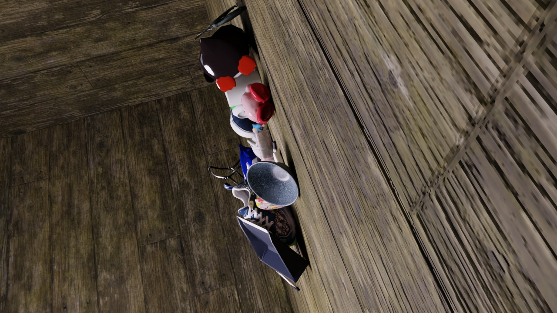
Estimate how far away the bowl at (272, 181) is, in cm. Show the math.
Opposite edges: (248, 183), (297, 184)
Physical span parallel to the image plane ≈ 11.8 cm
Apparent span = √((297 - 248)² + (184 - 183)²) = 49 px
Focal length ≈ 400 px
Depth = focal length · physical span / apparent span = 400 · 11.8 / 49 = 96.3 cm
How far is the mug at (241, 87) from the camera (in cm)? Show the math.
Opposite edges: (257, 70), (227, 102)
Physical span parallel to the image plane ≈ 11.9 cm
Apparent span = √((257 - 227)² + (102 - 70)²) = 44 px
Depth = focal length · physical span / apparent span = 400 · 11.9 / 44 = 108.2 cm
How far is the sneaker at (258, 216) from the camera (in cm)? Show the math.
Opposite edges: (224, 186), (295, 231)
Physical span parallel to the image plane ≈ 25.6 cm
Apparent span = √((295 - 224)² + (231 - 186)²) = 84 px
Depth = focal length · physical span / apparent span = 400 · 25.6 / 84 = 121.9 cm
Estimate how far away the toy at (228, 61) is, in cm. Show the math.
Opposite edges: (226, 25), (226, 91)
Physical span parallel to the image plane ≈ 17.0 cm
Apparent span = 91 - 25 = 66 px
Depth = focal length · physical span / apparent span = 400 · 17.0 / 66 = 103.0 cm
